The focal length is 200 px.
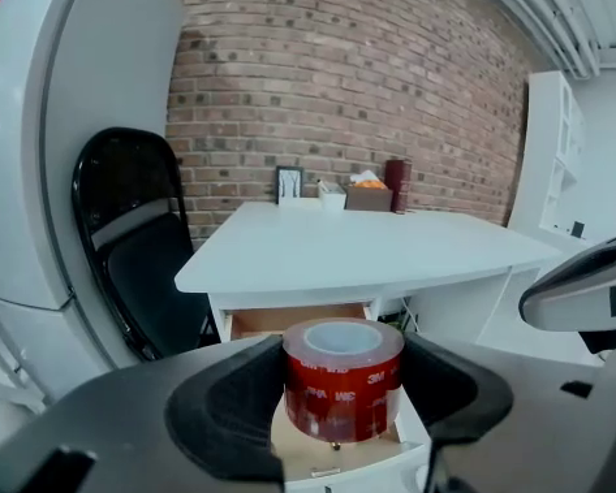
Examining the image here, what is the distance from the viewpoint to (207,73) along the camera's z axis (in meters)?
0.509

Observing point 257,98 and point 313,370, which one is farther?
point 257,98

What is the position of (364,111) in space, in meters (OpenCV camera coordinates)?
(0.206, -0.545, 0.663)

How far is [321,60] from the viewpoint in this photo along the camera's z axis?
547 millimetres

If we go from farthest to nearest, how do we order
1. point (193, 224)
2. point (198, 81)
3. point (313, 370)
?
point (193, 224) > point (198, 81) > point (313, 370)

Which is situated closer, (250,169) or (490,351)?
(490,351)

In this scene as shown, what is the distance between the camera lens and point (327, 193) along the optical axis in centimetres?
70.9

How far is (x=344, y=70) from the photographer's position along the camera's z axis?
582 mm

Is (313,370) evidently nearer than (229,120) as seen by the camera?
Yes

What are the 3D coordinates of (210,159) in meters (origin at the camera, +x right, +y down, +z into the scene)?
(-0.365, -0.310, 0.665)

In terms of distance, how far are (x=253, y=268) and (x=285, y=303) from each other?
84 millimetres

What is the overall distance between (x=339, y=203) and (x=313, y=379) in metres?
0.684

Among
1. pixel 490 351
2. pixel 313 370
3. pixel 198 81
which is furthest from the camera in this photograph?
pixel 198 81

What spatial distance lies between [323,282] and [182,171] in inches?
27.26

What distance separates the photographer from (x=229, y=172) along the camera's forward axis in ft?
2.294

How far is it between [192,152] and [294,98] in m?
0.420

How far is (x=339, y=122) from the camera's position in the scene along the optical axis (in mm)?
675

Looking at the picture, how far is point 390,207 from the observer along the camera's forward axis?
2.483 ft

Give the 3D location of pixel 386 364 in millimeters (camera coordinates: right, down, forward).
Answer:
(36, 60, 84)

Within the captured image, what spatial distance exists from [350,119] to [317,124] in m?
0.140

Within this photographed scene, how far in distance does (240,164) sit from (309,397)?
755 millimetres

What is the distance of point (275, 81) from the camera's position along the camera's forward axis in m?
0.567

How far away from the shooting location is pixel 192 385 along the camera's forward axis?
0.059 meters
